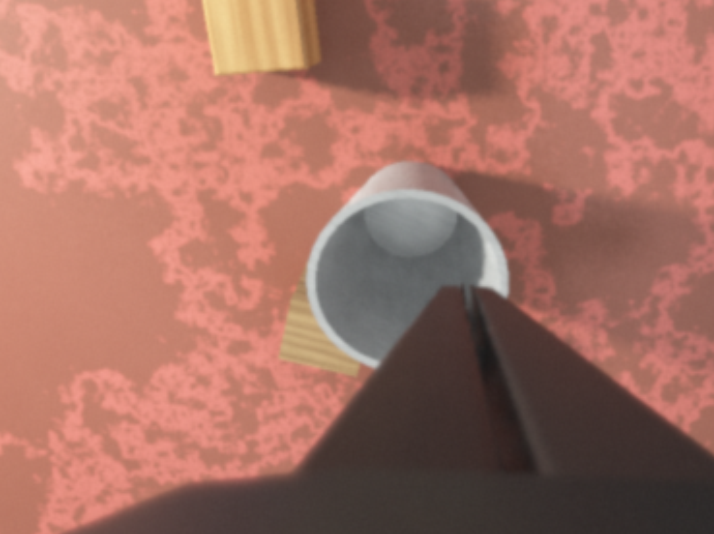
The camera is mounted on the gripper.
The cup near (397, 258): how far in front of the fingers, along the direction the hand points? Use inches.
6.6 in.
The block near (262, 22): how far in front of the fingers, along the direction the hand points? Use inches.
5.4 in.
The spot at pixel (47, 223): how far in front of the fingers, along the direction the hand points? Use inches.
6.9 in.
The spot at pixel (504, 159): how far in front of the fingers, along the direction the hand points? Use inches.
6.9 in.
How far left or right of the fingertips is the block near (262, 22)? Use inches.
2.8 in to the left.
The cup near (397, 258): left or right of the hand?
Left.
